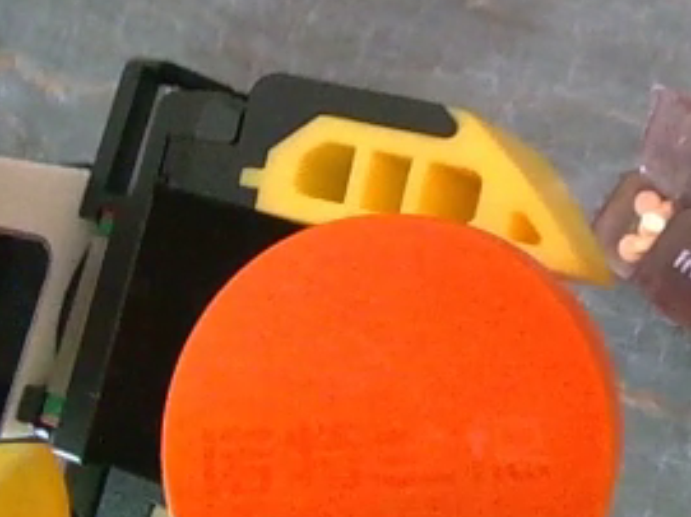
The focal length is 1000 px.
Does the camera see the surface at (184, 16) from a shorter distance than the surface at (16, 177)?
No.
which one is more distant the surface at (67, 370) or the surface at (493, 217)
The surface at (67, 370), I'd say.
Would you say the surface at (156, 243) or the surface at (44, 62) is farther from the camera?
The surface at (44, 62) is the farther one.
